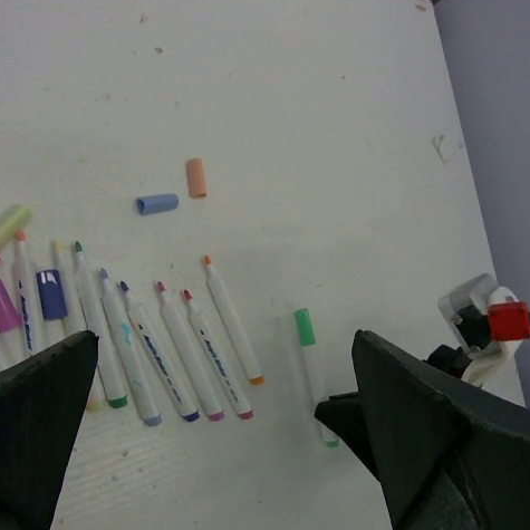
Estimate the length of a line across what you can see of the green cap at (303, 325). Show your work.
Real size ~ 3.4 cm
Edges: (300, 309), (308, 345)
Size in the image = sqrt((308 - 300)**2 + (345 - 309)**2) = 37 px
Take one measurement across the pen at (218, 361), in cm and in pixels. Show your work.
Real size ~ 11.0 cm
Edges: (184, 294), (247, 418)
Size in the image = sqrt((247 - 184)**2 + (418 - 294)**2) = 139 px
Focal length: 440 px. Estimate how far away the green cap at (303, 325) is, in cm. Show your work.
Distance from the camera = focal length * real size / size in the image = 440 * 3.4 / 37 = 40.4 cm
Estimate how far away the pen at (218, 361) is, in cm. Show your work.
Distance from the camera = focal length * real size / size in the image = 440 * 11.0 / 139 = 34.8 cm
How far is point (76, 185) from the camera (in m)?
0.297
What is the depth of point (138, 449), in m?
0.292
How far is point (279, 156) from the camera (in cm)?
42.4
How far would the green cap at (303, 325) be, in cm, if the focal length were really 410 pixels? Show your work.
Distance from the camera = focal length * real size / size in the image = 410 * 3.4 / 37 = 37.7 cm
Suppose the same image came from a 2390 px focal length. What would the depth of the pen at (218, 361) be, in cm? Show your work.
Distance from the camera = focal length * real size / size in the image = 2390 * 11.0 / 139 = 189.1 cm
